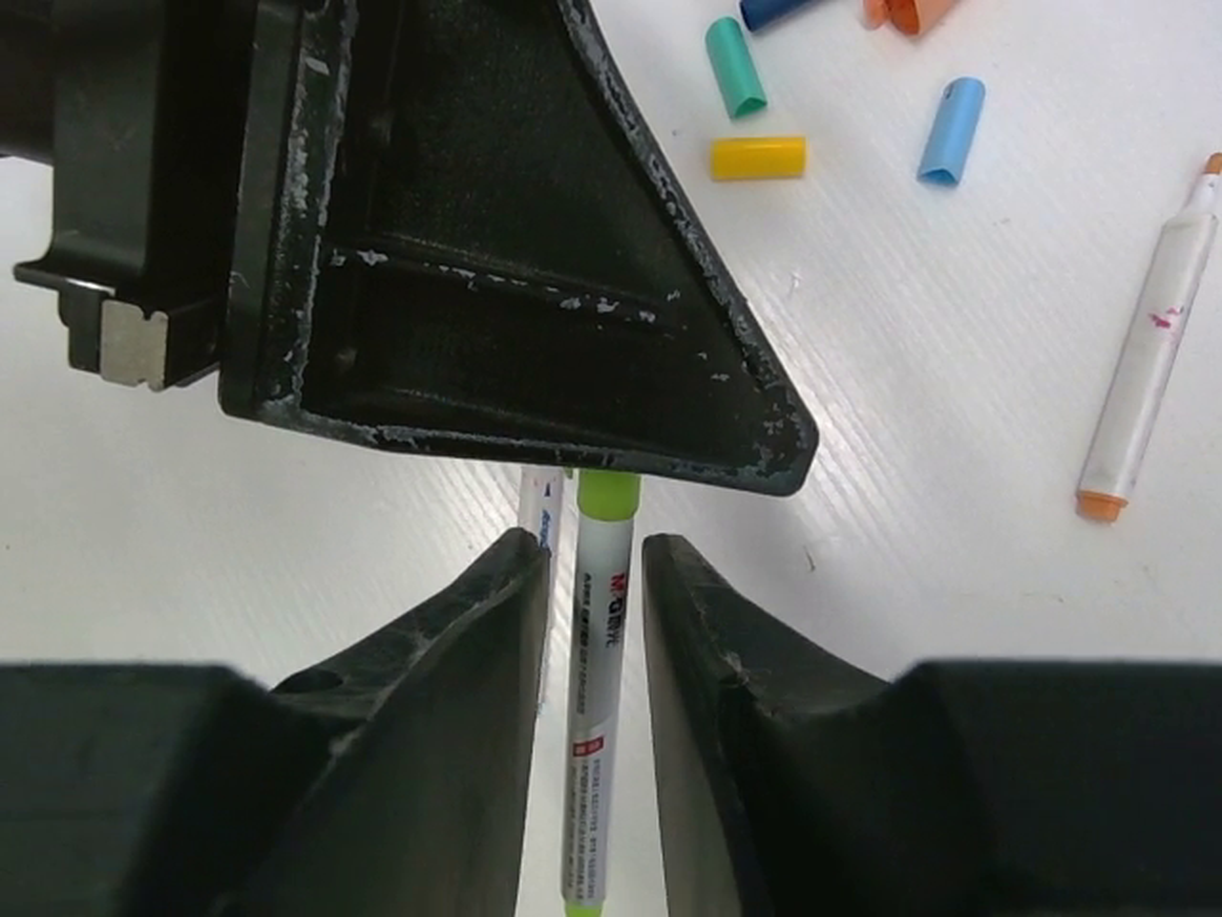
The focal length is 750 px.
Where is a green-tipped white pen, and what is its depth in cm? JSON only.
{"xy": [608, 495], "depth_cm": 12.6}
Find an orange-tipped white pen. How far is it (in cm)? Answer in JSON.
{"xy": [1180, 256], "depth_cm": 21.5}
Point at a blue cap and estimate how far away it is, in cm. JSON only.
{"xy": [948, 148], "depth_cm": 22.7}
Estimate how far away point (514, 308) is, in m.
0.103
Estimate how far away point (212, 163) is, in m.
0.088
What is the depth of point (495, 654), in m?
0.087
